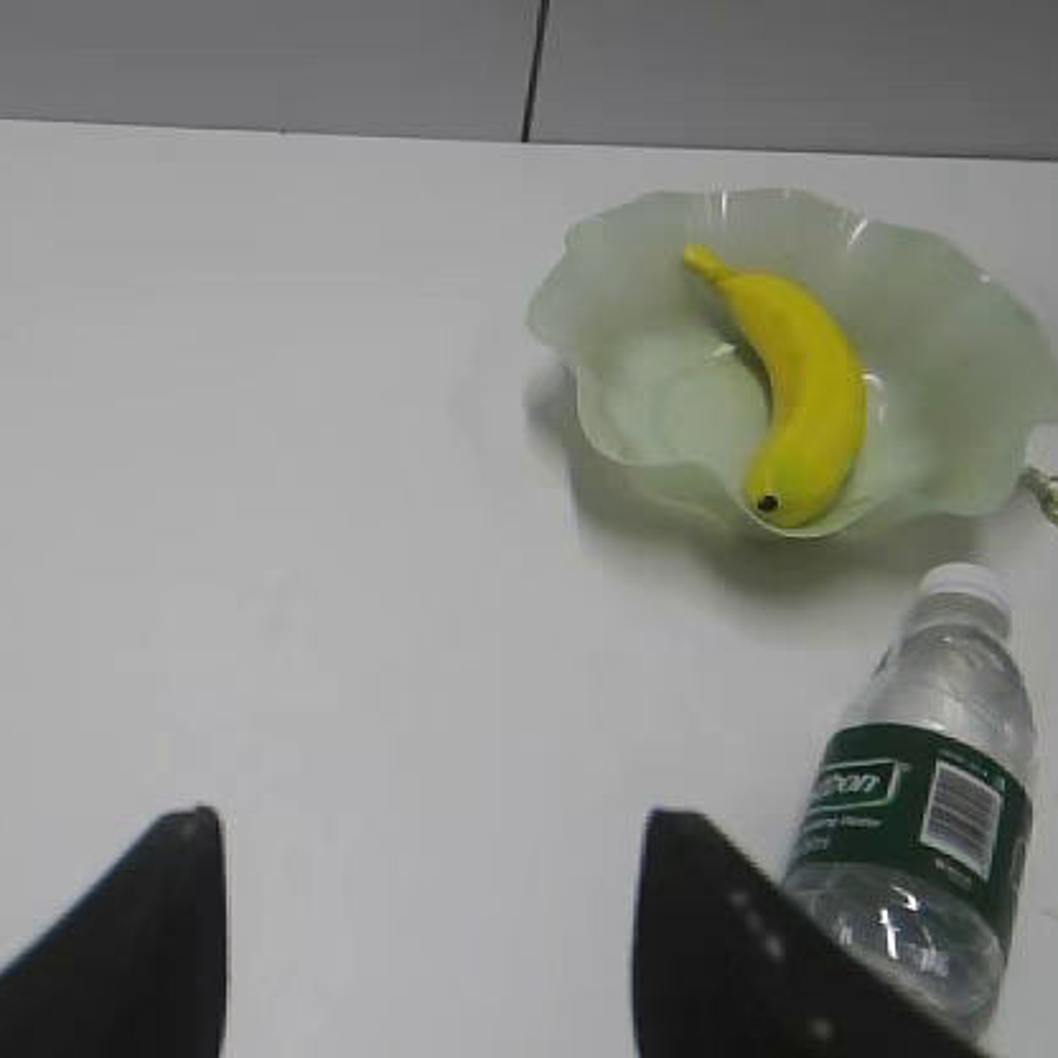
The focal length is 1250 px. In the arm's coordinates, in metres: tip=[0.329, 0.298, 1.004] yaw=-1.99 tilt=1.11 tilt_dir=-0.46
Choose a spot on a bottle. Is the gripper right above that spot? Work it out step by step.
Bottle: at (919, 815)
Going straight down, the gripper lands: below the picture
Offset right in the picture ≈ 0.158 m
Offset up in the picture ≈ 0.132 m
Picture right, in the arm's axes = (cos(yaw), sin(yaw)) = (cos(-1.99), sin(-1.99)) = (-0.407, -0.913)
Picture up, in the arm's axes = (-sin(yaw), cos(yaw)) = (0.913, -0.407)
Move = offset right × picture right + offset up × picture up = 0.158 × (-0.407, -0.913) + 0.132 × (0.913, -0.407) = (0.056, -0.198) m
New position = tip + move = (0.329, 0.298) + (0.056, -0.198) = (0.385, 0.100) m
Distance to move = √(0.056² + (-0.198)²) = 0.206 m
Lined up (within 0.02 m)? 0.206 ≥ 0.02, so no
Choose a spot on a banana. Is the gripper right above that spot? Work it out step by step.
Banana: at (807, 398)
Going straight down, the gripper lands: below the picture
Offset right in the picture ≈ 0.175 m
Offset up in the picture ≈ 0.334 m
Picture right, in the arm's axes = (cos(yaw), sin(yaw)) = (cos(-1.99), sin(-1.99)) = (-0.407, -0.913)
Picture up, in the arm's axes = (-sin(yaw), cos(yaw)) = (0.913, -0.407)
Move = offset right × picture right + offset up × picture up = 0.175 × (-0.407, -0.913) + 0.334 × (0.913, -0.407) = (0.234, -0.296) m
New position = tip + move = (0.329, 0.298) + (0.234, -0.296) = (0.563, 0.002) m
Distance to move = √(0.234² + (-0.296)²) = 0.377 m
Lined up (within 0.02 m)? 0.377 ≥ 0.02, so no
